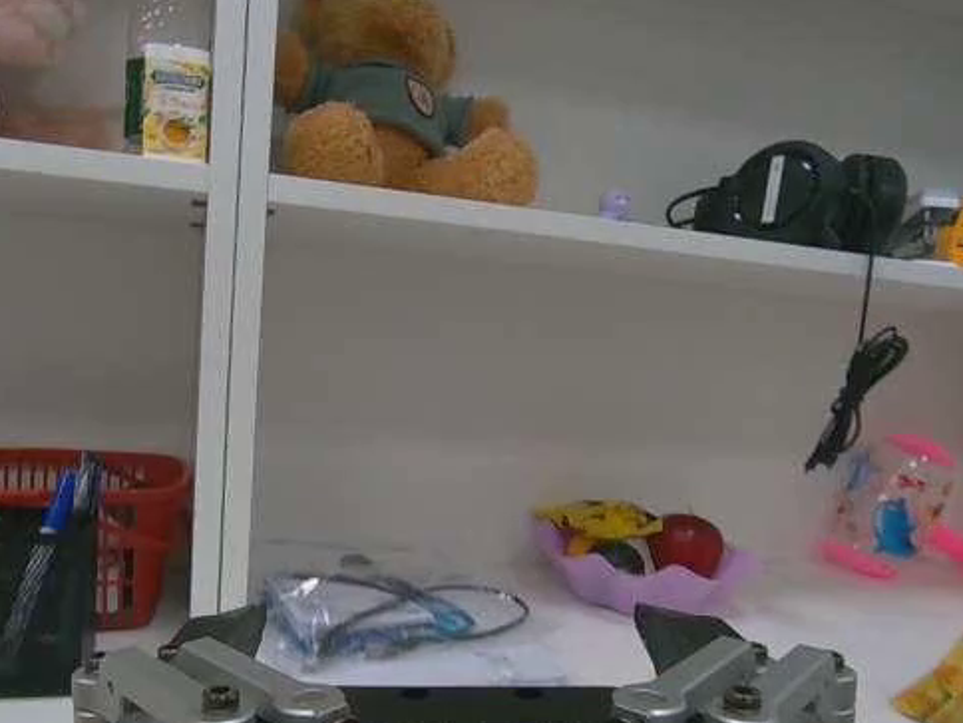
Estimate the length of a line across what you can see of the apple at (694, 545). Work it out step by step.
Actual size: about 7.3 cm
Endpoints: (652, 537), (724, 551)
Size in pixels = sqrt((724 - 652)^2 + (551 - 537)^2) = 73 px
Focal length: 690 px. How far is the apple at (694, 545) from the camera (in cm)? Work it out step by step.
Depth = focal length * actual size / size in pixels = 690 * 7.3 / 73 = 69.0 cm
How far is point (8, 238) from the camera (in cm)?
57.3
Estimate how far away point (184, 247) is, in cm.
61.3
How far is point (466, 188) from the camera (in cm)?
52.4
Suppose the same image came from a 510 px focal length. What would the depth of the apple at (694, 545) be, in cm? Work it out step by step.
Depth = focal length * actual size / size in pixels = 510 * 7.3 / 73 = 51.0 cm
